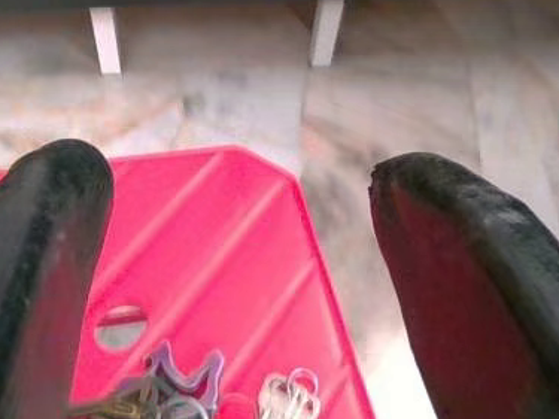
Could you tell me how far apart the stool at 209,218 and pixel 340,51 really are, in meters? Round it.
0.96 meters
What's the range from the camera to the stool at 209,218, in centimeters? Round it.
42 centimeters
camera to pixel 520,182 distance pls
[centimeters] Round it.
112 centimeters
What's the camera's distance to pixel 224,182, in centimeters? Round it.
44 centimeters
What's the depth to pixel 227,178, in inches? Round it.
17 inches
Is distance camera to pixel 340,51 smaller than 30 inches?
no
